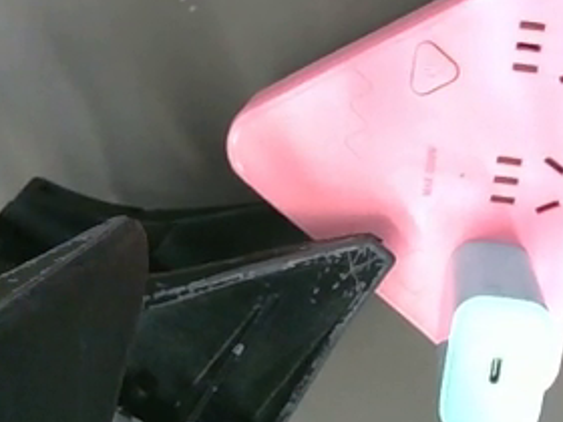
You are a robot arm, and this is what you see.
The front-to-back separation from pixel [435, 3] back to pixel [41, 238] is 0.04 meters.
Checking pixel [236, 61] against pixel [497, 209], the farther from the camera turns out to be pixel [236, 61].
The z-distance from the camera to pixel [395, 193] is 0.25 meters.
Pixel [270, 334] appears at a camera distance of 0.24 meters.
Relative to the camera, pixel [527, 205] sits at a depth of 0.24 meters.
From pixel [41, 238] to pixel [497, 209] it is 0.15 meters.
